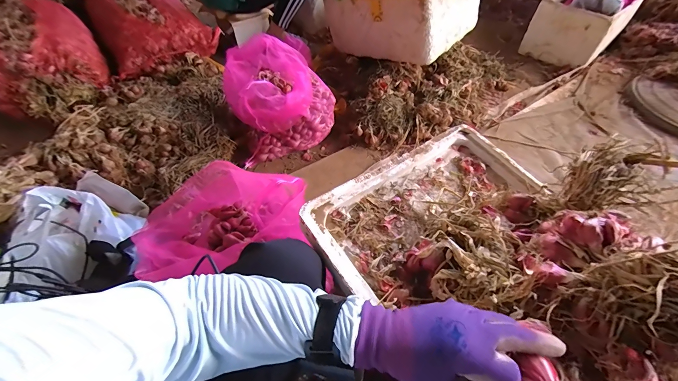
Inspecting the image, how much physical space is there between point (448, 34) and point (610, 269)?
117.6cm

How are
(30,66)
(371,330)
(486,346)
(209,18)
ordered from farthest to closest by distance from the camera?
(209,18) → (30,66) → (371,330) → (486,346)

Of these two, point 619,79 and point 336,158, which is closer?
point 336,158

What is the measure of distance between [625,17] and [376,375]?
1.806 m

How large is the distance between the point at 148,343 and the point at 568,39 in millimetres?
1864

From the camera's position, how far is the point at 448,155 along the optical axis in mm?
595

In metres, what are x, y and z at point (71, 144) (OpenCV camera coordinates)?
(-0.748, -0.130, 0.810)

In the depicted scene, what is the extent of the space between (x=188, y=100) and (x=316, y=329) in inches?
41.78

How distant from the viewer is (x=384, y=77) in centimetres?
123.9

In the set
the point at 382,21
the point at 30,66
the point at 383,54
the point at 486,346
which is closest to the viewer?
the point at 486,346

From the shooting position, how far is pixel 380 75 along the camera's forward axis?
1.242m

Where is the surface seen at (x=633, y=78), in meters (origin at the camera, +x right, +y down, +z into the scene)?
(1.313, -0.497, 1.290)

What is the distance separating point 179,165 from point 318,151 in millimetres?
480

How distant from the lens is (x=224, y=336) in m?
0.290

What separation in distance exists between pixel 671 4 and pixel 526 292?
2.107 metres

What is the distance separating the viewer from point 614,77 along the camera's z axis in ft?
4.354

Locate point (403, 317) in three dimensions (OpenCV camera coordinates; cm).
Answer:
(6.4, 12.6, 28.7)

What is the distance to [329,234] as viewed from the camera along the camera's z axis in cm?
45.4

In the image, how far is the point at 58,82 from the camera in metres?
0.948

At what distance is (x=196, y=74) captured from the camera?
3.780 feet

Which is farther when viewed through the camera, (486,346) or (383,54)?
(383,54)

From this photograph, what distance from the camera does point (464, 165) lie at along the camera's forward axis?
1.870ft

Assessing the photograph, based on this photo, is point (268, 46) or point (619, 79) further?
point (619, 79)
